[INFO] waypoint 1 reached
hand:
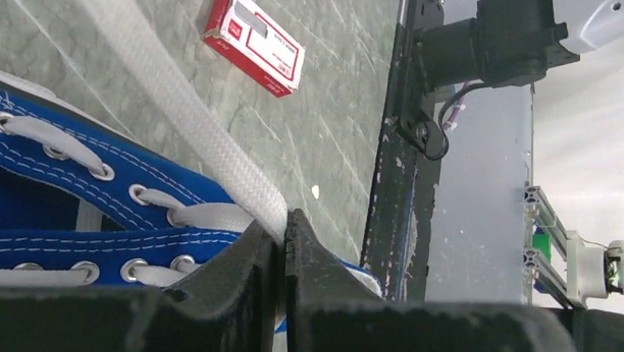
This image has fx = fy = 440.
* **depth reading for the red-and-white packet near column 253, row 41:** 26.6 cm
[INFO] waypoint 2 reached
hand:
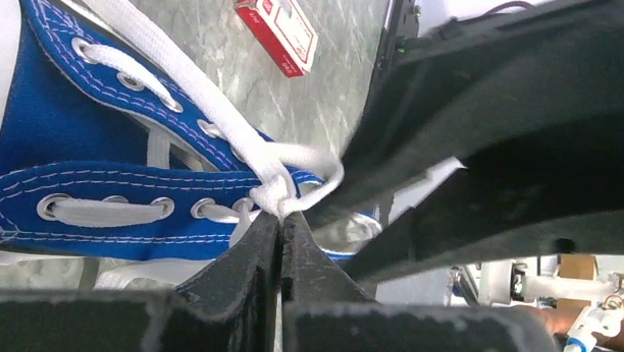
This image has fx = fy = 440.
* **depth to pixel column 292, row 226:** 12.3 cm
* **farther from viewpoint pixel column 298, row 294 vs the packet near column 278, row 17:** the packet near column 278, row 17
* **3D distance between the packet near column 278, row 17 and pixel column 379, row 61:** 22.2 cm
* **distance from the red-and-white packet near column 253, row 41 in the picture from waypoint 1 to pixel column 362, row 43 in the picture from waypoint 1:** 15.8 cm
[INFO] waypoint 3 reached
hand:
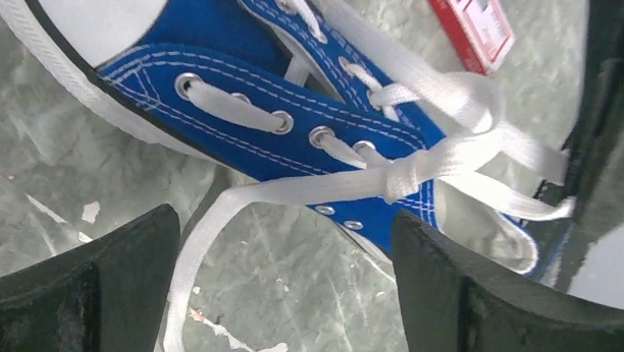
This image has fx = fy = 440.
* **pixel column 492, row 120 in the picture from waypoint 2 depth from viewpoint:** 13.0 cm
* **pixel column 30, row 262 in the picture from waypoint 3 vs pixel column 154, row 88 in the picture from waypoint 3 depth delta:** 2.2 cm
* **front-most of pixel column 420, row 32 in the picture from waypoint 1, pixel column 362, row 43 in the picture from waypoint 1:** pixel column 362, row 43 in the picture from waypoint 1
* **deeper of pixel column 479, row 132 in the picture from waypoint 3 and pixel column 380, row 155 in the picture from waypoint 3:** pixel column 380, row 155 in the picture from waypoint 3
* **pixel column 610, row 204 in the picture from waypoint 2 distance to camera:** 13.2 cm
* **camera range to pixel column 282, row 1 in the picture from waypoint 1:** 31.3 cm
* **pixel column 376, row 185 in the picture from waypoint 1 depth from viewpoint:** 39.7 cm
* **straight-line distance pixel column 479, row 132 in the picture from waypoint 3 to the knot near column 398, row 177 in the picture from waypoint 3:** 2.9 cm
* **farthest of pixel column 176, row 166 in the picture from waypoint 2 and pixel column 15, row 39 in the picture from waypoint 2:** pixel column 176, row 166 in the picture from waypoint 2
